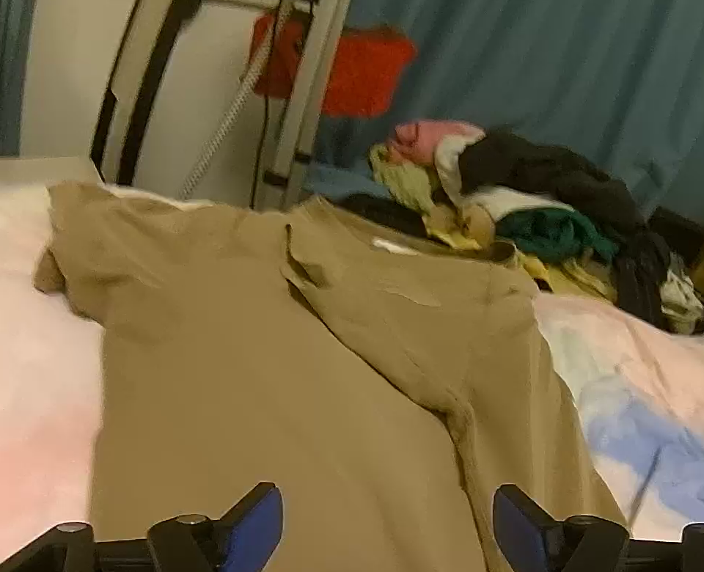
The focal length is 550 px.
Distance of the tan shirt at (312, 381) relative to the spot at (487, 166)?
Estimated: 2.9 feet.
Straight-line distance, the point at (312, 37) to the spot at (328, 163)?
I get 1.8 feet.
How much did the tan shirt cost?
I can't tell from the photo.
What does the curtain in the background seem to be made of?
It seems to be made of fabric.
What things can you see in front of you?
I can see a tan shirt on a pastel-coloured bed or cover, a pile of clothes, a red item, a metal frame with a hose, and a blue curtain.
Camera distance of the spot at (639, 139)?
That's 4.7 feet.
